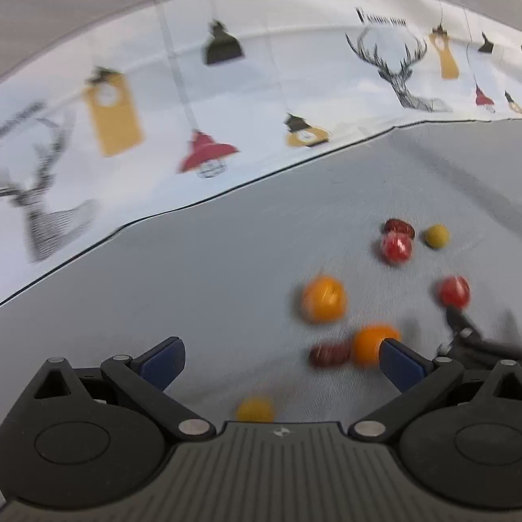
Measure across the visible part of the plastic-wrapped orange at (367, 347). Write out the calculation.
Physical size ≈ 3.9 cm
Endpoints: (354, 361), (389, 325)
Size in pixels = sqrt((389 - 354)^2 + (361 - 325)^2) = 50 px
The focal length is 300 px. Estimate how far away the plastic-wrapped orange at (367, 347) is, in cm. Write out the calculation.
Distance = focal length * physical size / size in pixels = 300 * 3.9 / 50 = 23.4 cm
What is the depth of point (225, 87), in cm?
35.6
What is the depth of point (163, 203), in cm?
32.7
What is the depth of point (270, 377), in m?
0.227
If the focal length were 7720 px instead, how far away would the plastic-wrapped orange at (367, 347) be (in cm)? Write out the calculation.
Distance = focal length * physical size / size in pixels = 7720 * 3.9 / 50 = 602.2 cm
